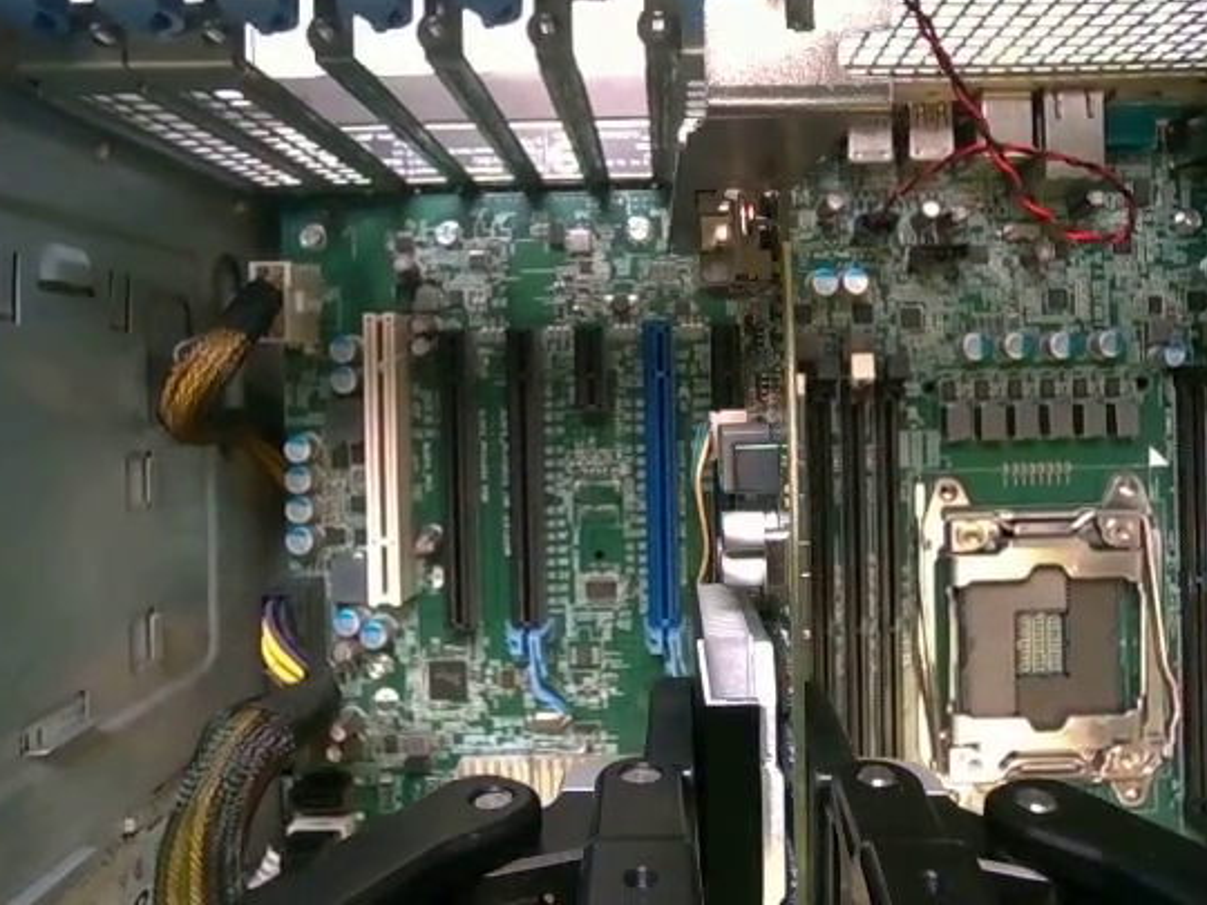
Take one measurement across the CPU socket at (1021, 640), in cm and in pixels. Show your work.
Real span: about 7.5 cm
Edge pixels: (922, 640), (1167, 640)
Span in pixels = 1167 - 922 = 245 px
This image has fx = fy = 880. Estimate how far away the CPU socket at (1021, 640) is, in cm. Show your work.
Depth = focal length * real span / span in pixels = 880 * 7.5 / 245 = 26.9 cm
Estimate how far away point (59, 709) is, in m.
0.180
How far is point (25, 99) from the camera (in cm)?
17.3
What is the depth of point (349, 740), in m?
0.266
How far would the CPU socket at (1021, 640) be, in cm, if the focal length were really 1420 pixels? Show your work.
Depth = focal length * real span / span in pixels = 1420 * 7.5 / 245 = 43.5 cm
